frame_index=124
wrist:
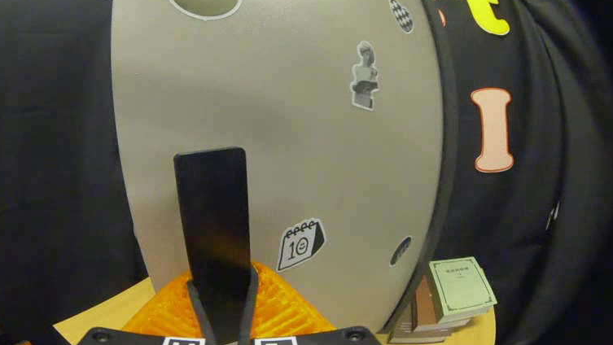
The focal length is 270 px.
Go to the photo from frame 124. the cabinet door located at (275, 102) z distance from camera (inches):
6
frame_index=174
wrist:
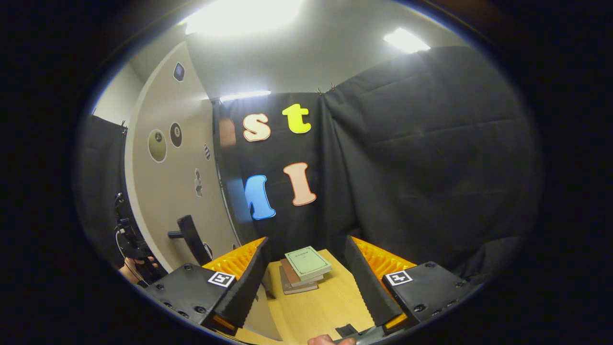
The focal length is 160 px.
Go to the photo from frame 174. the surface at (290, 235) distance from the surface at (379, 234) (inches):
22
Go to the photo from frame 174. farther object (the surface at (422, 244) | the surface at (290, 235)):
surface at (290, 235)
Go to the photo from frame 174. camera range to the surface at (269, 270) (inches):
28
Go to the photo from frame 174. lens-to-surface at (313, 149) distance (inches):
42
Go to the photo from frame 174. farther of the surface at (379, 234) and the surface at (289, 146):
surface at (289, 146)
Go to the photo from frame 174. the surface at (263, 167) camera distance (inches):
38
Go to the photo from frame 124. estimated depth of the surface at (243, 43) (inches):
5
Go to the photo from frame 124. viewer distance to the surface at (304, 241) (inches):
7
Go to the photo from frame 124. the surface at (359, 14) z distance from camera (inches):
7
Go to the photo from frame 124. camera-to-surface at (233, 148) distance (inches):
4
